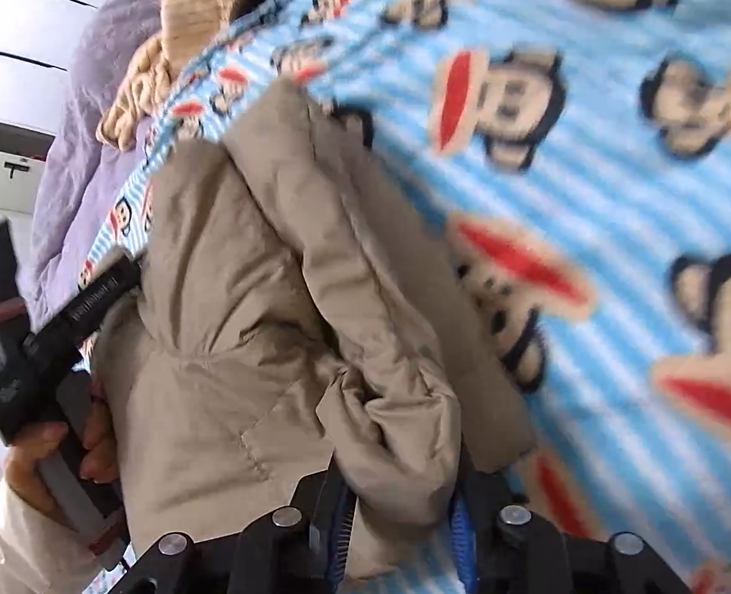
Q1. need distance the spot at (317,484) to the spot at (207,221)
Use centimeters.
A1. About 13.2 cm apart.

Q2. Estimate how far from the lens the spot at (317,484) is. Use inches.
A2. I'd estimate 3.8 in.

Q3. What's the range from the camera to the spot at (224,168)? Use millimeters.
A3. That's 182 mm.

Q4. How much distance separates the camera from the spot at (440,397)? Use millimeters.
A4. About 106 mm.

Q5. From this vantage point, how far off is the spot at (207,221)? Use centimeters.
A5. Around 17.1 cm.

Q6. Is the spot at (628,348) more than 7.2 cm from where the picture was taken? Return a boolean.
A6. True

